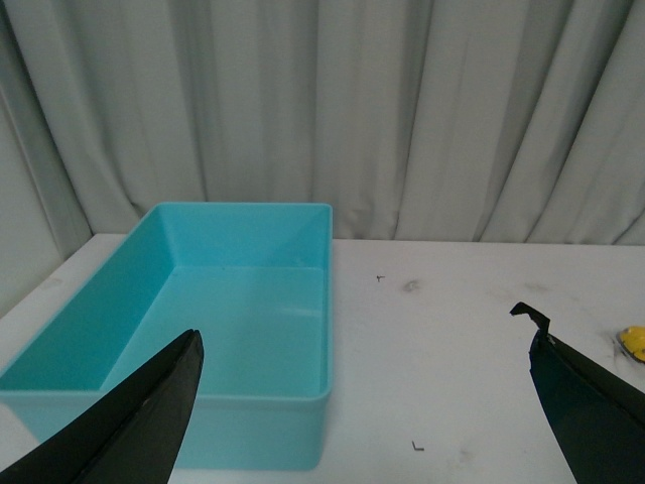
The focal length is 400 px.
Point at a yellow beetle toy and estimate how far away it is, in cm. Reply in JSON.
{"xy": [634, 344], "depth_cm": 43.7}
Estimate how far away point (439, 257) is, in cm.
63.8
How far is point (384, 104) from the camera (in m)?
0.50
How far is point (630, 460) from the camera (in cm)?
7.1
